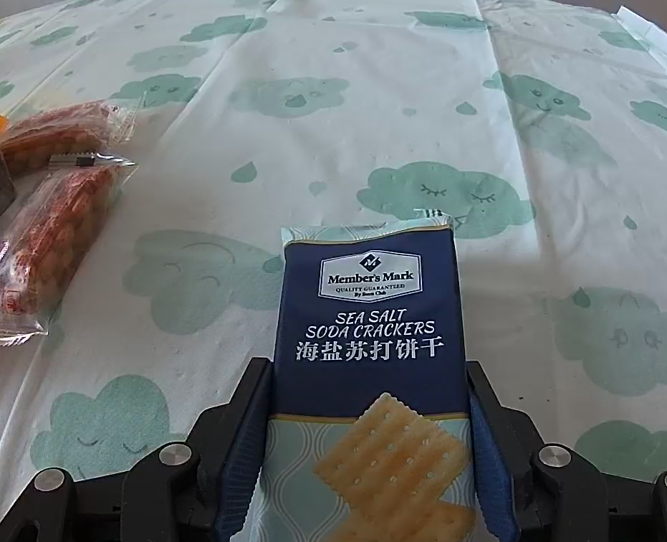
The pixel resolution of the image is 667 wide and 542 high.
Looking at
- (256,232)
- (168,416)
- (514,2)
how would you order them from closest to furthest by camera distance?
(168,416)
(256,232)
(514,2)

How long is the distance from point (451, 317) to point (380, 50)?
8.60 inches

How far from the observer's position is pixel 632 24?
0.331 metres

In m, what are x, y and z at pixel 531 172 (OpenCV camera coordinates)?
(0.091, -0.045, 0.185)

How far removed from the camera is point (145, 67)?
27.1cm

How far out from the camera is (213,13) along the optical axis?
33.1cm

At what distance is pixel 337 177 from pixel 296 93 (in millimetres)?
78

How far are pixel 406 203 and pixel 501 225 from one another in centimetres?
3.9

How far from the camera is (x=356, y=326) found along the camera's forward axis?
117mm

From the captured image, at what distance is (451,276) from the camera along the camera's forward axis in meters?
0.120

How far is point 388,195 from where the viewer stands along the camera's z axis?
17.7 cm

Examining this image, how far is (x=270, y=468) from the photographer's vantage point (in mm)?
98

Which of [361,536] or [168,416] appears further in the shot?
[168,416]

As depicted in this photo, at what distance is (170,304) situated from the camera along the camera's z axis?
148 mm

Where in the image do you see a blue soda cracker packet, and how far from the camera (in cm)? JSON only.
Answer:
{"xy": [372, 330], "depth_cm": 11.5}

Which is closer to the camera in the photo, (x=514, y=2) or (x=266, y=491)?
(x=266, y=491)

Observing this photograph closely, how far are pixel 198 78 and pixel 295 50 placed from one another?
6.8cm

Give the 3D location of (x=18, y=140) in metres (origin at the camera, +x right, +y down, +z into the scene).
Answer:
(-0.175, -0.069, 0.190)
